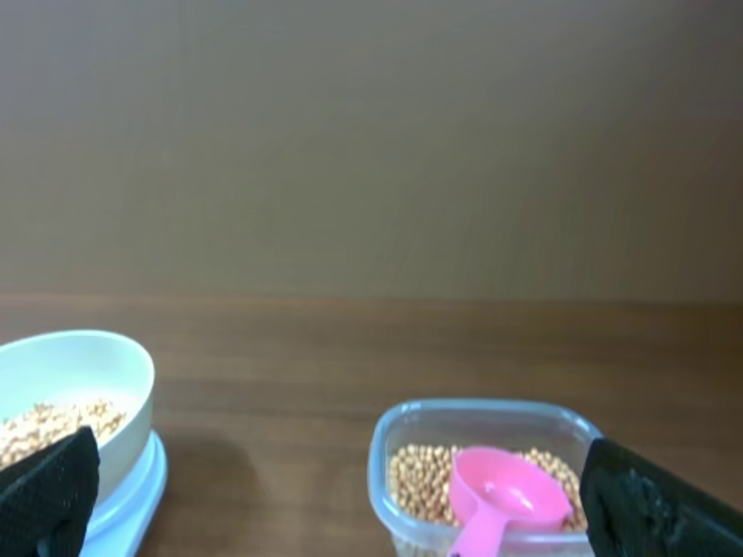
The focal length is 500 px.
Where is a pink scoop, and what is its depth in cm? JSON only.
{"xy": [506, 495], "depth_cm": 34.9}
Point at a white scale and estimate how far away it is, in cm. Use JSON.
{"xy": [121, 515], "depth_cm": 34.6}
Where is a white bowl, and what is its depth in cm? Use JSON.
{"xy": [65, 365], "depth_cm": 41.9}
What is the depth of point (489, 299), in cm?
66.6
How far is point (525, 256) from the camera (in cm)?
63.6
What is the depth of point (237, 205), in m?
0.63
